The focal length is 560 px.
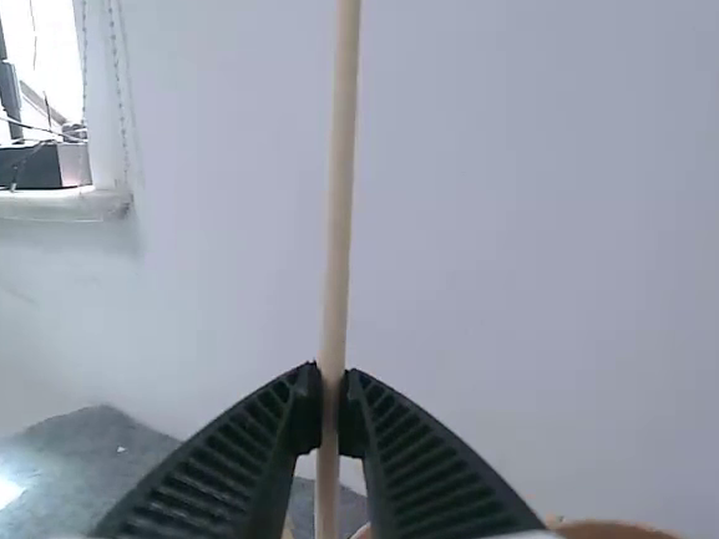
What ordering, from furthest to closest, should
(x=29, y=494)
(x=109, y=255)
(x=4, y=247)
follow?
(x=4, y=247) → (x=109, y=255) → (x=29, y=494)

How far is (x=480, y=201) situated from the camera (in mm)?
420

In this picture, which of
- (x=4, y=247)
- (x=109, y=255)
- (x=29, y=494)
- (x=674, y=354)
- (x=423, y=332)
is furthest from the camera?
(x=4, y=247)

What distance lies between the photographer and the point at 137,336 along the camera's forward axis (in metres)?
0.669

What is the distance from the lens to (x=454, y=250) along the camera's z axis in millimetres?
438

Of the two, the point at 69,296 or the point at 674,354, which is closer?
the point at 674,354

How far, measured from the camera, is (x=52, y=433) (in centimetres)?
67.7

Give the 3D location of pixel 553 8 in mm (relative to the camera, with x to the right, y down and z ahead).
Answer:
(127, -171, 367)

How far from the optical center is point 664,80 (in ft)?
1.127

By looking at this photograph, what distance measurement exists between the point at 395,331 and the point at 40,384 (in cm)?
58.8

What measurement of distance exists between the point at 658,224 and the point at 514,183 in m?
0.098

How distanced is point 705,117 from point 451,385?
0.858 feet

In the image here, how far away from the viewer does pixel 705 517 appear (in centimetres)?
38.7

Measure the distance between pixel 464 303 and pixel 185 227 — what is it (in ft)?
1.015

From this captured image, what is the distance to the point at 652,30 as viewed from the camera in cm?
34.1

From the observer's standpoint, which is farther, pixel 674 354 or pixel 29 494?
pixel 29 494

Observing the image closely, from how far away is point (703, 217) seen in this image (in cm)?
34.8

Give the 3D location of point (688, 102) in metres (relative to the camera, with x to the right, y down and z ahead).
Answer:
(0.200, -0.101, 0.340)

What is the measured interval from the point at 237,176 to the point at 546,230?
292 mm

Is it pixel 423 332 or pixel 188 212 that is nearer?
pixel 423 332

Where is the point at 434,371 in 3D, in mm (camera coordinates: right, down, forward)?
(63, 85, 468)

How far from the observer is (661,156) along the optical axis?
1.158 feet

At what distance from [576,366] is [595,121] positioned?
0.173m
